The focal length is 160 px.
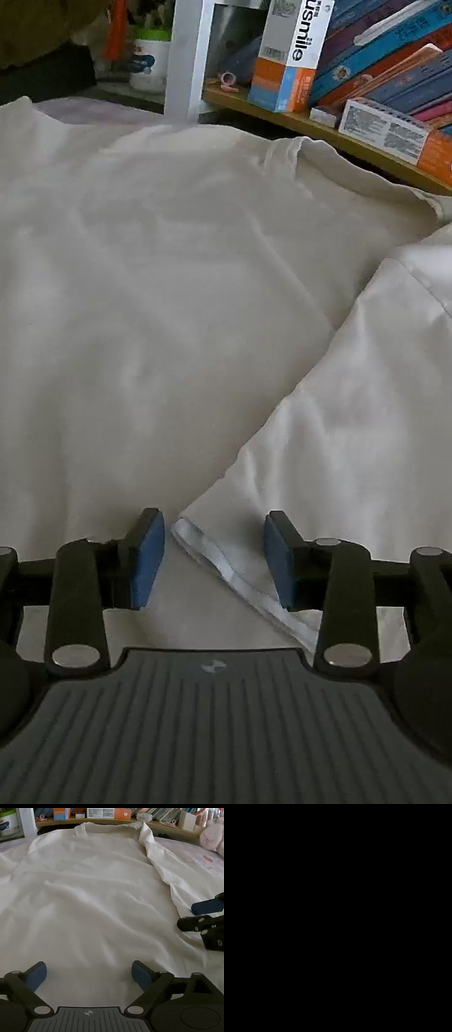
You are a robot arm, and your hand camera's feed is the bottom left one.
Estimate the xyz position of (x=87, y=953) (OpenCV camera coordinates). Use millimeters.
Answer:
(-26, 35, 163)

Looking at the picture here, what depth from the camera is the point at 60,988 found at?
134 mm

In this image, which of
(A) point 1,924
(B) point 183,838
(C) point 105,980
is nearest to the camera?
(C) point 105,980

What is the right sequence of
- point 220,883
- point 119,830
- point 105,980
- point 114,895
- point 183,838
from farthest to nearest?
point 183,838, point 119,830, point 220,883, point 114,895, point 105,980

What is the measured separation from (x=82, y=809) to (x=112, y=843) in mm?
216

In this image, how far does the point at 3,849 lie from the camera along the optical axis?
0.352 meters

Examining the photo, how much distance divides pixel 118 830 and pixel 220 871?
327mm

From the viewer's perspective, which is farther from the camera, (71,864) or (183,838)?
(183,838)

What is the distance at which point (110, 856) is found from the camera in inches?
12.44

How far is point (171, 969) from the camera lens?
159 millimetres

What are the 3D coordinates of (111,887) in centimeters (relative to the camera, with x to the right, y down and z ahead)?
(-0.1, -5.0, 24.2)

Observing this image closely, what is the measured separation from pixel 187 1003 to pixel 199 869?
0.359 m

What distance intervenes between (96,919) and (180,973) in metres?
0.117

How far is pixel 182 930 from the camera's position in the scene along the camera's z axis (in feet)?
0.626

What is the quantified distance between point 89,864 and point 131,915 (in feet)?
0.465

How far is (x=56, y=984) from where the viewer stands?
13.5 cm

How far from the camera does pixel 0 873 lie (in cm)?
26.4

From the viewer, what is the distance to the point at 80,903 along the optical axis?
21.1 cm

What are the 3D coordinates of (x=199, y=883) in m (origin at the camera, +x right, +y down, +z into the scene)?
(0.184, -0.076, 0.290)

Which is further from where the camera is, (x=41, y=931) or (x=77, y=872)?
(x=77, y=872)

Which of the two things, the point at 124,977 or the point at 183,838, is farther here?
the point at 183,838

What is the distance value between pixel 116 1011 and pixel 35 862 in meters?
0.316

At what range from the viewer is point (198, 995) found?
6.6 centimetres
